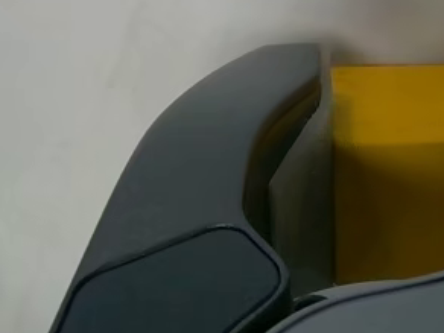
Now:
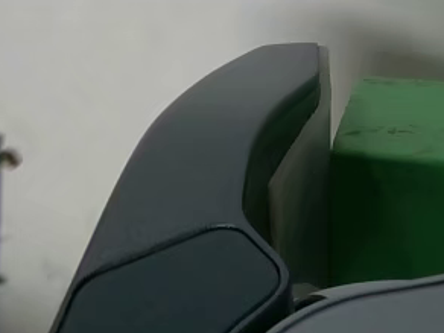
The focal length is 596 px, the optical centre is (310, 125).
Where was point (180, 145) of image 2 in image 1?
on the gripper
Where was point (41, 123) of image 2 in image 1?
out of view
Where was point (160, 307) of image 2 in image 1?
on the gripper
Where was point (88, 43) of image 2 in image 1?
out of view
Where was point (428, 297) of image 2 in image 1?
on the gripper
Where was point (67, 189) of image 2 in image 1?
out of view
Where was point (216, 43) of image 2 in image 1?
out of view
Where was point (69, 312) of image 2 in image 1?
on the gripper
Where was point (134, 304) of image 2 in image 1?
on the gripper
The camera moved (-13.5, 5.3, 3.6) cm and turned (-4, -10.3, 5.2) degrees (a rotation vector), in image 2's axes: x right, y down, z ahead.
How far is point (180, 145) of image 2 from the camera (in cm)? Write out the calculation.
In image 1: it moves with the camera, so can't triangulate
Depth ≈ 9.1 cm
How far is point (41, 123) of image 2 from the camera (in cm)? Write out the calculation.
In image 1: out of view, so can't triangulate
Depth ≈ 21.3 cm
